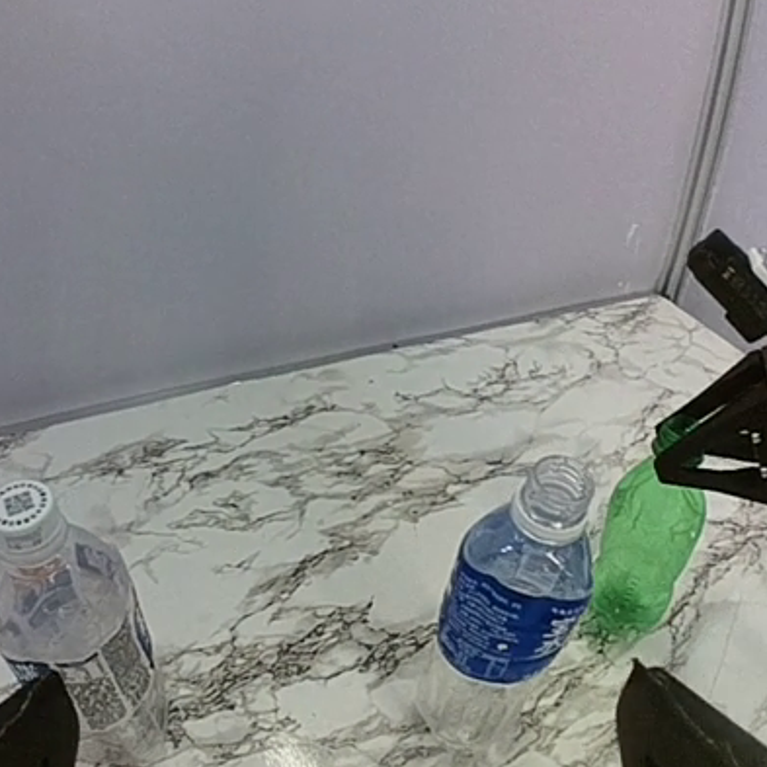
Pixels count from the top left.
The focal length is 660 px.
Compared with the jaws, the green bottle at (x=652, y=525) is off to the right.
The side offset from the fingertips to the shiny blue label at (x=500, y=637) works out to 6.6 centimetres to the right.
Projected onto the approach axis, the distance from the fingertips to the green bottle at (x=652, y=525) comes to 22.4 centimetres.
